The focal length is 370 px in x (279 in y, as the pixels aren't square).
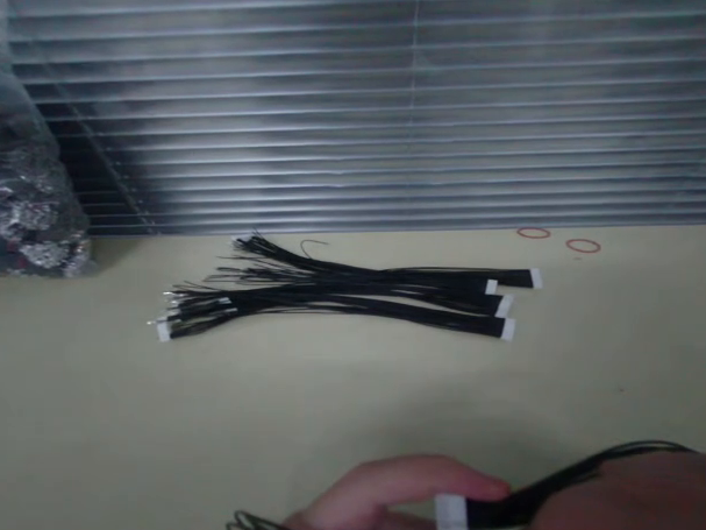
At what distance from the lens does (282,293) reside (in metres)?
0.365

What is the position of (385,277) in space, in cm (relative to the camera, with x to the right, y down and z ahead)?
(3.4, 1.8, 38.1)

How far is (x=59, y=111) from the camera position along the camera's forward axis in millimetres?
422

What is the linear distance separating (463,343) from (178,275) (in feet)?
1.020

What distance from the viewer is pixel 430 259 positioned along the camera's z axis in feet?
1.356

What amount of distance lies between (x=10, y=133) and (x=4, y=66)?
0.071m

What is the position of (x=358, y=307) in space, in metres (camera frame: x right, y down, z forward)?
(0.005, 0.053, 0.339)

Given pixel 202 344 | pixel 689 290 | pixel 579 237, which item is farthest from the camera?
pixel 579 237

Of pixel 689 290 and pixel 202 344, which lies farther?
pixel 689 290

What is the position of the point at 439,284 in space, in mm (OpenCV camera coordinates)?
(86, 26, 364)

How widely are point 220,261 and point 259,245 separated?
53 mm

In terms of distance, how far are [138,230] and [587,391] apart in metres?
0.536

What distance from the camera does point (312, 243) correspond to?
17.83 inches

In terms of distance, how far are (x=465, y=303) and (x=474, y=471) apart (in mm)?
245

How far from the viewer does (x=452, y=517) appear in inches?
3.88

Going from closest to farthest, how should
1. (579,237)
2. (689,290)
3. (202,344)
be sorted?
(202,344), (689,290), (579,237)

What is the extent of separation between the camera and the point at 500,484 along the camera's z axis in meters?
0.099

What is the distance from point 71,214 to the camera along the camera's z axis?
398mm

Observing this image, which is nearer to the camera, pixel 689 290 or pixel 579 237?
pixel 689 290

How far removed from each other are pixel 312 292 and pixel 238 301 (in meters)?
0.072

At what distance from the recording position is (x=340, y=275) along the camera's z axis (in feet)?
1.279

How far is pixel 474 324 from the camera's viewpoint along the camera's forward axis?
31.0cm
